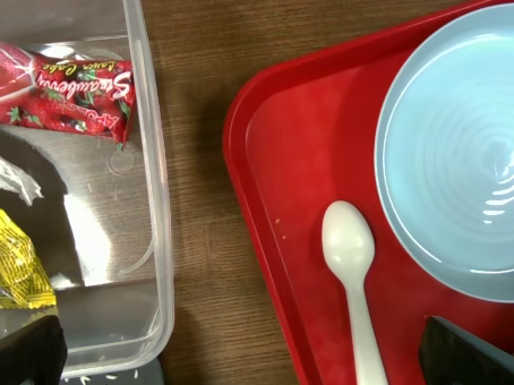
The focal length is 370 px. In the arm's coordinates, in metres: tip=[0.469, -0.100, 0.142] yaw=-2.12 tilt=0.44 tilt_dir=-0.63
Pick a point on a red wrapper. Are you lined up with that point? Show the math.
Red wrapper: at (31, 92)
Going straight down, the gripper lands at: (235, 250)
Error right in the image ≈ -0.118 m
Error up in the image ≈ 0.094 m
Image right, in the arm's axes = (cos(yaw), sin(yaw)) = (cos(-2.12), sin(-2.12)) = (-0.522, -0.853)
Image up, in the arm's axes = (-sin(yaw), cos(yaw)) = (0.853, -0.522)
Move = error right · image right + error up · image up = -0.118 · (-0.522, -0.853) + 0.094 · (0.853, -0.522) = (0.142, 0.052) m
New position = tip + move = (0.469, -0.100) + (0.142, 0.052) = (0.611, -0.048) m
Length of the move = √(0.142² + 0.052²) = 0.151 m
Lined up (within 0.02 m)? 0.151 ≥ 0.02, so no
